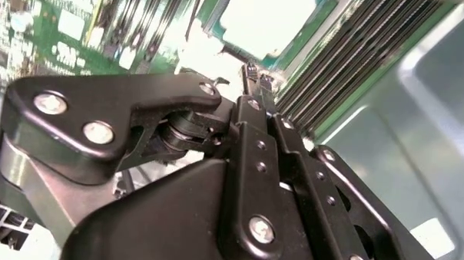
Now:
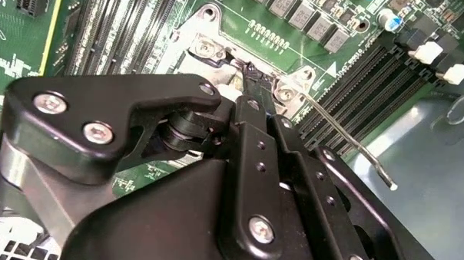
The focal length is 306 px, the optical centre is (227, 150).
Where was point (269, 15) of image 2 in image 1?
out of view
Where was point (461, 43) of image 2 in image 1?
out of view
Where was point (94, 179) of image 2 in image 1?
on the gripper
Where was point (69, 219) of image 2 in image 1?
on the gripper
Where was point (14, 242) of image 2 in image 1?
hidden
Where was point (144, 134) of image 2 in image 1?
on the gripper
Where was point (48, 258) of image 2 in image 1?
hidden
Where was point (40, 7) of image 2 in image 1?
out of view
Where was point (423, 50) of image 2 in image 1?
out of view
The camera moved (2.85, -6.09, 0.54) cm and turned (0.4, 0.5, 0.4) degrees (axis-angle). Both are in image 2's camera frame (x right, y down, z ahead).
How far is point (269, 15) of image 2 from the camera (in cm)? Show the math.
Match in image 1: out of view, so can't triangulate
Depth ≈ 13.4 cm
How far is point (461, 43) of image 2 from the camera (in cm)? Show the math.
Match in image 1: out of view, so can't triangulate
Depth ≈ 14.2 cm
